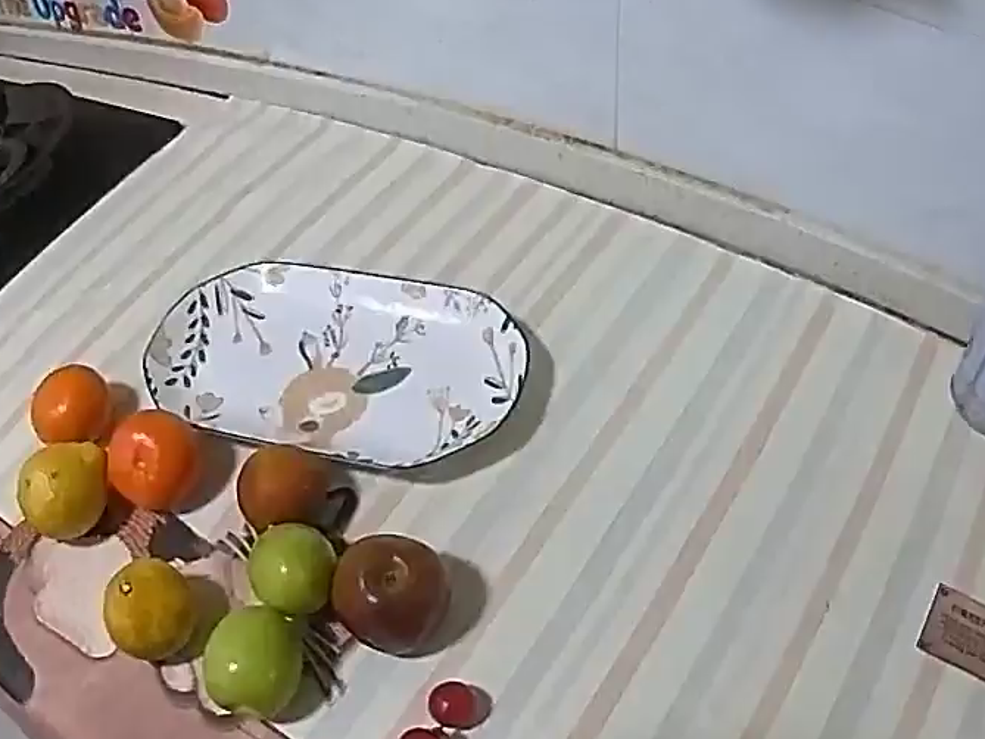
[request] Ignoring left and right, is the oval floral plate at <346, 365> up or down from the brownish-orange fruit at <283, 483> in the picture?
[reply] up
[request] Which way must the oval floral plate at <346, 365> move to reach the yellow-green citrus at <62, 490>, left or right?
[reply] left
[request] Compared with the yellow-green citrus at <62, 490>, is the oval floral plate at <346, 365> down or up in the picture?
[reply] up
